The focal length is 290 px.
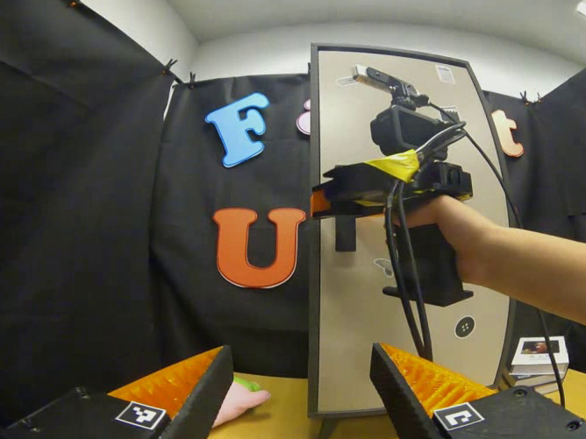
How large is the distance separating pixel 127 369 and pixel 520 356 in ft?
3.72

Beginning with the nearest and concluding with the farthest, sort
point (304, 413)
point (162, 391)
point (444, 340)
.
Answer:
1. point (162, 391)
2. point (444, 340)
3. point (304, 413)

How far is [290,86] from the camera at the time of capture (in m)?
1.02

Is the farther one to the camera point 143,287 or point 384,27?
point 384,27

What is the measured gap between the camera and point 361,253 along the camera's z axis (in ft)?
1.35

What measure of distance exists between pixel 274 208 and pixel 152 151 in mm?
508

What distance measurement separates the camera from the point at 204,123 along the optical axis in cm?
99.9

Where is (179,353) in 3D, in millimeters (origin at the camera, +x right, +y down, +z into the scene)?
(-415, 539, 839)

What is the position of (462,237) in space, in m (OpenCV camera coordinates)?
(0.145, 0.017, 0.208)

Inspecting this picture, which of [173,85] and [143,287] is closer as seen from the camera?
[143,287]

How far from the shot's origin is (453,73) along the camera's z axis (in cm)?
46.4

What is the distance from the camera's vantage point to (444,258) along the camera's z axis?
0.727ft

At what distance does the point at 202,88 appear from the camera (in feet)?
3.40

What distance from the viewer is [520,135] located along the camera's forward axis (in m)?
0.87

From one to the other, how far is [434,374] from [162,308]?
0.97m

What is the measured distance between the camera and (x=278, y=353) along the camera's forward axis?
801 mm

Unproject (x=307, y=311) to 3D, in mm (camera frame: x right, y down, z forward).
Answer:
(41, 317, 807)

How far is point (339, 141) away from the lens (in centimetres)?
44.4

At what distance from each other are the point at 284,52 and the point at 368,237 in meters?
1.68

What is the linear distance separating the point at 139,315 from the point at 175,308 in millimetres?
136

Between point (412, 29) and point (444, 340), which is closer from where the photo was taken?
point (444, 340)

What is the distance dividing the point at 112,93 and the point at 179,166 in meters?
0.40

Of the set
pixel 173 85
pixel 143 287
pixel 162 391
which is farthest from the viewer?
pixel 173 85
